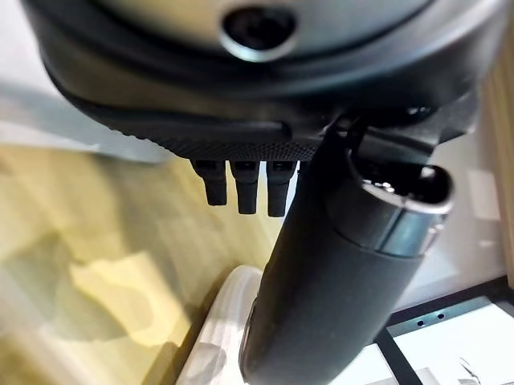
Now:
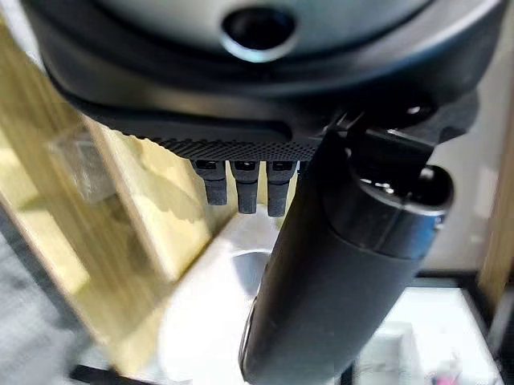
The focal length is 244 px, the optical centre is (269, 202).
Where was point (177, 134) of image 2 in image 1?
on the gripper
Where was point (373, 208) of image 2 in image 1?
on the gripper
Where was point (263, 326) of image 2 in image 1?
on the gripper
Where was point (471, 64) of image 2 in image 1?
on the gripper
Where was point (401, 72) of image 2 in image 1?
on the gripper
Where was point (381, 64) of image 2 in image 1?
on the gripper
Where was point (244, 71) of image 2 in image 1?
on the gripper
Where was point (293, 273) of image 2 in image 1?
on the gripper
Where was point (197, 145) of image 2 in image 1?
on the gripper
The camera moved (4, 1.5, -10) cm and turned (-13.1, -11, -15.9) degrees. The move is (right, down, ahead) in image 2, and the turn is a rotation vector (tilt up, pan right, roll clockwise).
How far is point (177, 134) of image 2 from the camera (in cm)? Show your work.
Same point in image 1: it moves with the camera, so can't triangulate
Depth by eye ~ 6.9 cm
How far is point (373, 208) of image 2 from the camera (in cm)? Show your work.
Same point in image 1: it moves with the camera, so can't triangulate
Depth by eye ~ 5.0 cm
